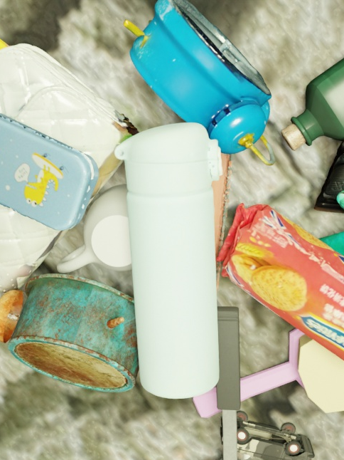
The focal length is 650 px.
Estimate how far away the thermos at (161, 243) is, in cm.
50.3
